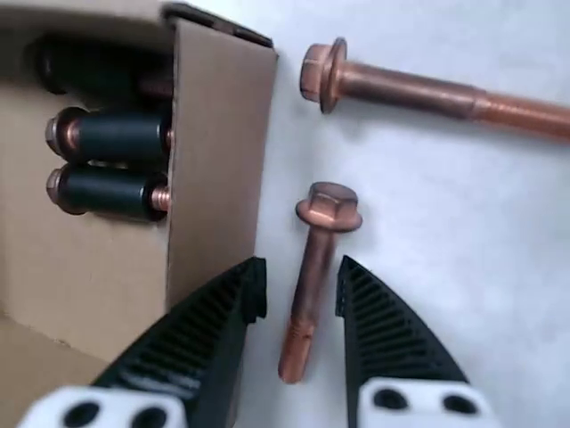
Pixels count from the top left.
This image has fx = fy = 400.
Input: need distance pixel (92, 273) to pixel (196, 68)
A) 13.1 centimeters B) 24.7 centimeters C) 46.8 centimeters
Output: A
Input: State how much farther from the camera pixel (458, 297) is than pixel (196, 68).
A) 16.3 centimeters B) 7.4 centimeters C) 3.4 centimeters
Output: C
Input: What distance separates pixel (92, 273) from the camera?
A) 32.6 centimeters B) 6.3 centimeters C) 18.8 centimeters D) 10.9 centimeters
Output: C
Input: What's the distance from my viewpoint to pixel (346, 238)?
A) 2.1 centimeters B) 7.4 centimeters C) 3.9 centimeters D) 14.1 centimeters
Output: D
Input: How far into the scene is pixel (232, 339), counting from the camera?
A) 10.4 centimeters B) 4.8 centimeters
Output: A
